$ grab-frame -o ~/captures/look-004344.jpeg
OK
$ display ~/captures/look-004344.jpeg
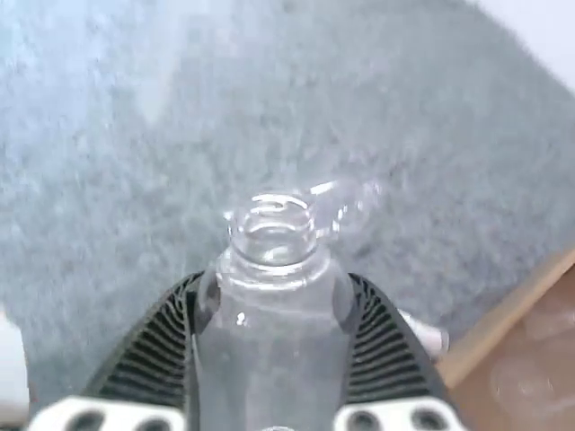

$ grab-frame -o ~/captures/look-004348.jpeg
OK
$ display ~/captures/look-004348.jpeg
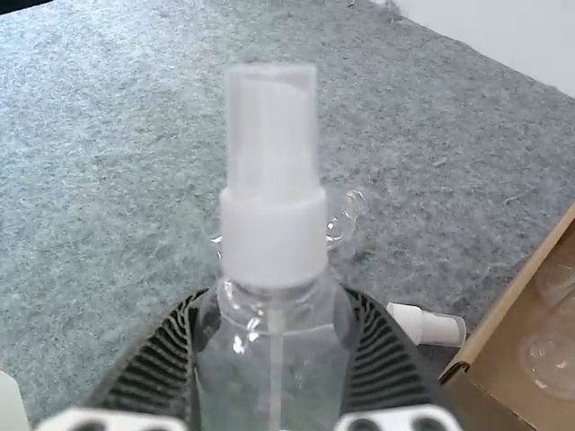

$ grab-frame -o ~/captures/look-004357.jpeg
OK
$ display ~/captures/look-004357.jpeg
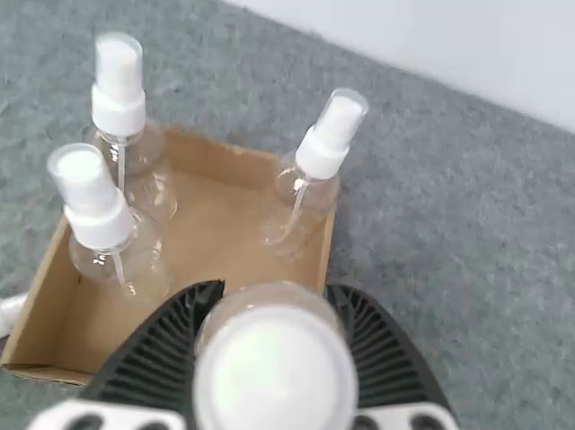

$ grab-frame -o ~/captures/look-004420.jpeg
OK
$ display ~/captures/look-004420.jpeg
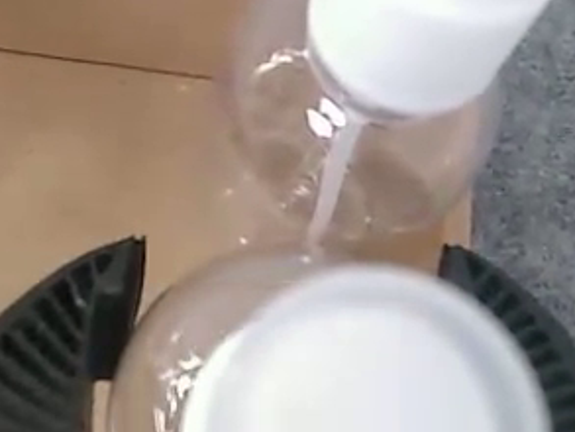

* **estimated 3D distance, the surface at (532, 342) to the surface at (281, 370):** 4.2 cm
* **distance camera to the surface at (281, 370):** 8.4 cm
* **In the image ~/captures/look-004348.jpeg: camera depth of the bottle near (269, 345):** 10.0 cm
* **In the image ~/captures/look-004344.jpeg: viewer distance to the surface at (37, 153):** 26.6 cm
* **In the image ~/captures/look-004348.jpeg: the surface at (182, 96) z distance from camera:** 39.0 cm
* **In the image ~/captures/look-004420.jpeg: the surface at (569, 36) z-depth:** 26.3 cm
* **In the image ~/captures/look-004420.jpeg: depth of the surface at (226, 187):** 24.3 cm
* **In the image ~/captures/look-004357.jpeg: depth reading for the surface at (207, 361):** 7.4 cm
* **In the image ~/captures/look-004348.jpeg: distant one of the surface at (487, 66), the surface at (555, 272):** The surface at (487, 66)
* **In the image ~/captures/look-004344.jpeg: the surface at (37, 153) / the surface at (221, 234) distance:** 13.3 cm
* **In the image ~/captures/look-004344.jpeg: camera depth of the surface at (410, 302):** 25.9 cm
